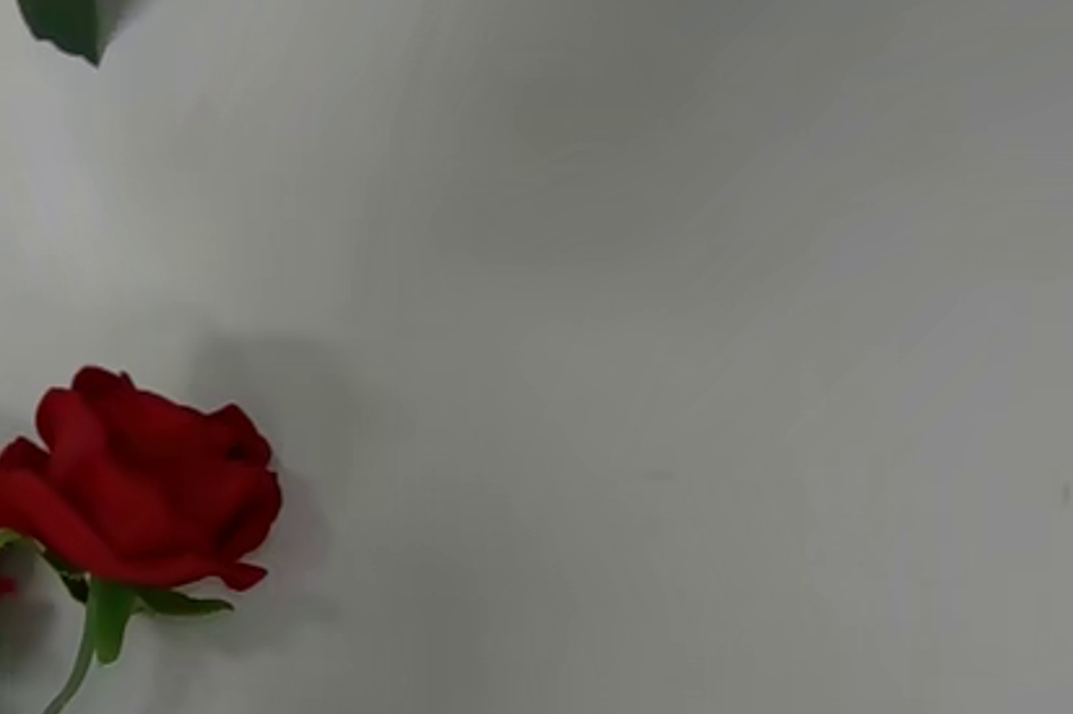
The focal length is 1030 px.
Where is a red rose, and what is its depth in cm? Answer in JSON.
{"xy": [115, 476], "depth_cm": 29.5}
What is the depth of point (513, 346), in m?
0.306
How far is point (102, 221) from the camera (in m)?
0.399
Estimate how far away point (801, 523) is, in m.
0.261
